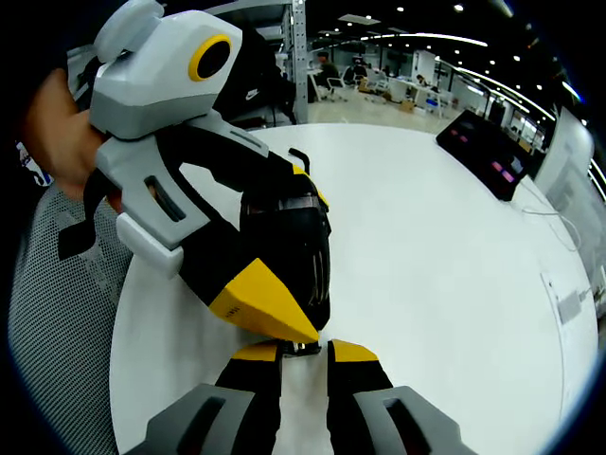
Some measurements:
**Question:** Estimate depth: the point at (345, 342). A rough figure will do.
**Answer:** around 94 mm

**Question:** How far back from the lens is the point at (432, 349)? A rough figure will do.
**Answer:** around 122 mm

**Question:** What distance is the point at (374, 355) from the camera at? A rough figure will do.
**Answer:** around 77 mm

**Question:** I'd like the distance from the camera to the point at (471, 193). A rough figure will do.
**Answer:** around 235 mm

